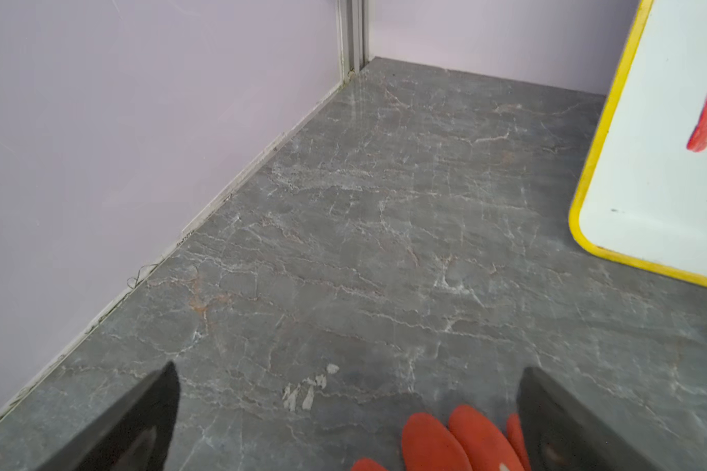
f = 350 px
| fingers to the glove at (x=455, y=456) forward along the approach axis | 0.029 m |
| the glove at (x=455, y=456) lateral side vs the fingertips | right |
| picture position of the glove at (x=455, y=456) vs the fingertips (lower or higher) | lower |
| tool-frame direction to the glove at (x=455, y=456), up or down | down |
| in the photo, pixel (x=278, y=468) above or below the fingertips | below |
